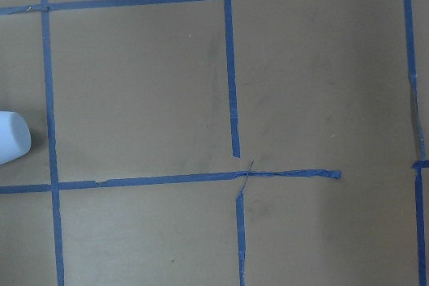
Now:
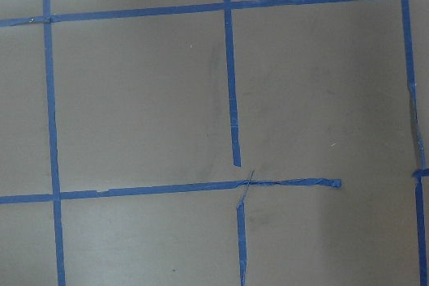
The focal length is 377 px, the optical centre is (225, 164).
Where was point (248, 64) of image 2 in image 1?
[248, 54]
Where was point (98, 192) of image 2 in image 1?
[97, 182]
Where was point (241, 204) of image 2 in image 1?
[240, 195]
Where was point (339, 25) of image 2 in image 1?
[340, 15]
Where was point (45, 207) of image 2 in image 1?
[44, 198]
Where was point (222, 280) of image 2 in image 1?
[221, 271]
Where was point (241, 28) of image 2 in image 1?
[241, 18]
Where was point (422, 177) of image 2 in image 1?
[422, 169]
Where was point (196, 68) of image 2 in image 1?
[195, 58]
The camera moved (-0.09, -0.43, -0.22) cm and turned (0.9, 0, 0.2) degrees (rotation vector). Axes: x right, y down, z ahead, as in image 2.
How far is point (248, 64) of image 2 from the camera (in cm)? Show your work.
Match in image 1: (248, 54)
Lens distortion: small
Corrected for the turn = (248, 54) rotated by (-0.9, 0, -0.2) degrees = (248, 60)
Disparity in y = 60 - 64 = -4 px, too small to triangulate
Depth ≈ 50.4 cm
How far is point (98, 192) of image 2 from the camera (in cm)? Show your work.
Match in image 1: (97, 182)
Lens distortion: small
Corrected for the turn = (97, 182) rotated by (-0.9, 0, -0.2) degrees = (97, 188)
Disparity in y = 188 - 192 = -4 px, too small to triangulate
Depth ≈ 50.7 cm
